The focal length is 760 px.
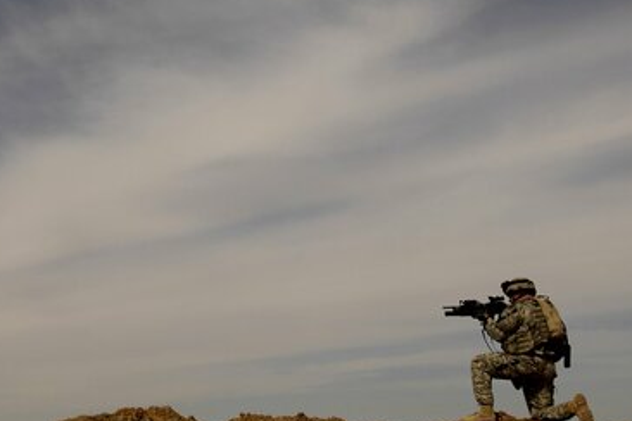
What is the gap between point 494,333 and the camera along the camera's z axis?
13380mm

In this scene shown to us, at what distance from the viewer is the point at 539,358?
12894 millimetres

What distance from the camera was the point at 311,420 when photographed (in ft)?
43.9

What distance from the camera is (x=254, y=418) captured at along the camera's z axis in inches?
540

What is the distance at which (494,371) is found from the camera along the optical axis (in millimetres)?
12858

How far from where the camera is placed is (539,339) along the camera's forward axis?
1292 cm

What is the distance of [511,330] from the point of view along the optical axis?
43.2 ft
